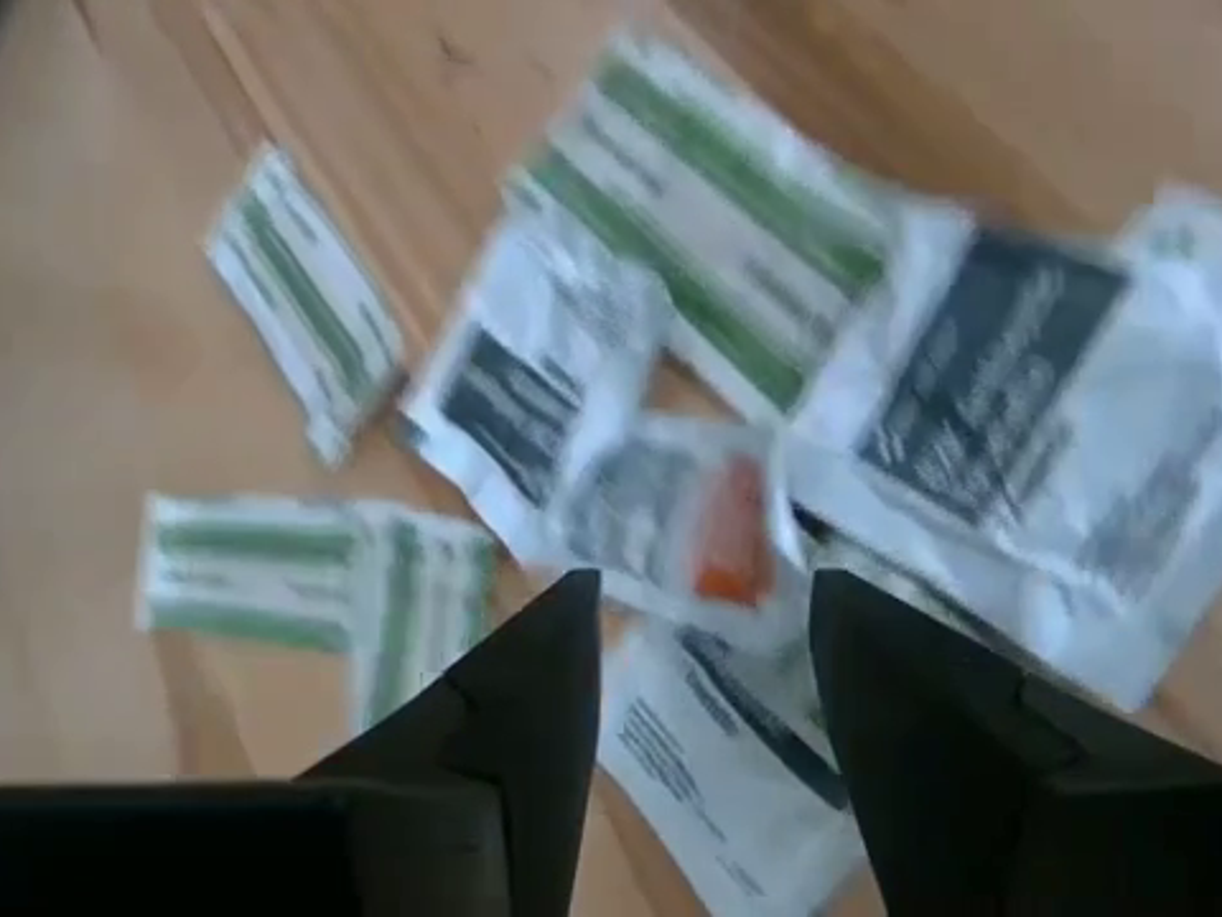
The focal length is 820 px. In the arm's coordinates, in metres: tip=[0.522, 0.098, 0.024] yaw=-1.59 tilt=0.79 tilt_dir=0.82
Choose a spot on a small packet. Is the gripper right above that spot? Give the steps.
Small packet: pixel (670, 518)
Going straight down, the gripper lands at: (776, 595)
Gap right in the image: about -0.018 m
Gap up in the image: about 0.012 m
Image right, in the arm's axes = (cos(yaw), sin(yaw)) = (cos(-1.59), sin(-1.59)) = (-0.019, -1.000)
Image up, in the arm's axes = (-sin(yaw), cos(yaw)) = (1.000, -0.019)
Move = gap right * image right + gap up * image up = -0.018 * (-0.019, -1.000) + 0.012 * (1.000, -0.019) = (0.012, 0.018) m
Goal = tip + move = (0.522, 0.098) + (0.012, 0.018) = (0.534, 0.116) m
Length of the move = sqrt(0.012^2 + 0.018^2) = 0.022 m
Lined up (within 0.02 m)? 0.022 >= 0.02, so no
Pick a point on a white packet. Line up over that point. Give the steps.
White packet: pixel (281, 255)
Going straight down, the gripper lands at: (776, 595)
Gap right in the image: about -0.130 m
Gap up in the image: about 0.081 m
Image right, in the arm's axes = (cos(yaw), sin(yaw)) = (cos(-1.59), sin(-1.59)) = (-0.019, -1.000)
Image up, in the arm's axes = (-sin(yaw), cos(yaw)) = (1.000, -0.019)
Move = gap right * image right + gap up * image up = -0.130 * (-0.019, -1.000) + 0.081 * (1.000, -0.019) = (0.083, 0.128) m
Goal = tip + move = (0.522, 0.098) + (0.083, 0.128) = (0.605, 0.226) m
Length of the move = sqrt(0.083^2 + 0.128^2) = 0.153 m
Lined up to begin with (within 0.02 m)? 0.153 >= 0.02, so no
